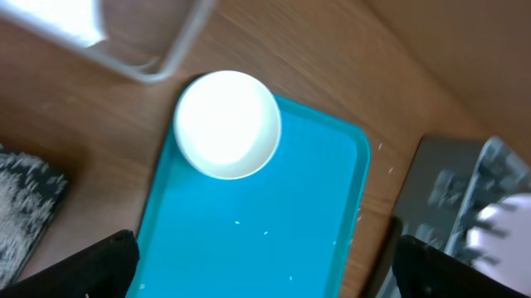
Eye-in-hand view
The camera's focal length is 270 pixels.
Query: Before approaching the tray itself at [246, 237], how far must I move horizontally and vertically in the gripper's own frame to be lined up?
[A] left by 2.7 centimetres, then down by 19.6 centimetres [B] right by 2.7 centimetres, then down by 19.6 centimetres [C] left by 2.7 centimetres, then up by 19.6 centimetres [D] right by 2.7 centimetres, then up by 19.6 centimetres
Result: [A]
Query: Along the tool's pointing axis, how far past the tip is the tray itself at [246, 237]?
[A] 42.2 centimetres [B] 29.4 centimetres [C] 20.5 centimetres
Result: [C]
